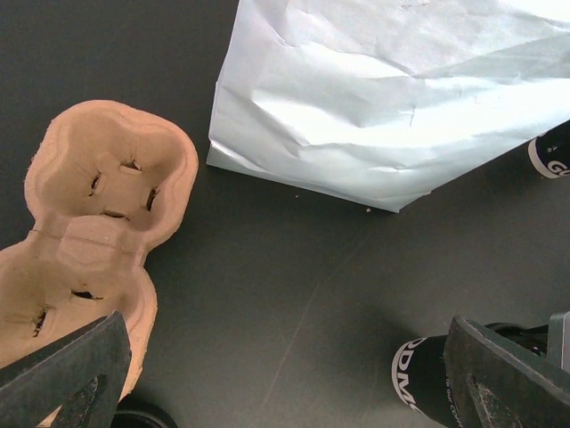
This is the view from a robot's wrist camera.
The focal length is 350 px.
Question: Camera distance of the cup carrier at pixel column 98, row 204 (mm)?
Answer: Around 277 mm.

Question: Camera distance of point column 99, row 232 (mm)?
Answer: Around 232 mm.

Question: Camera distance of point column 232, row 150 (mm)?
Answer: Around 283 mm.

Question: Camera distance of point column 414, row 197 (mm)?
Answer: Around 329 mm.

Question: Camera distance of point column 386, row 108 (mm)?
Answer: Around 187 mm.

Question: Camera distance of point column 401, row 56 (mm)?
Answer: Around 146 mm.

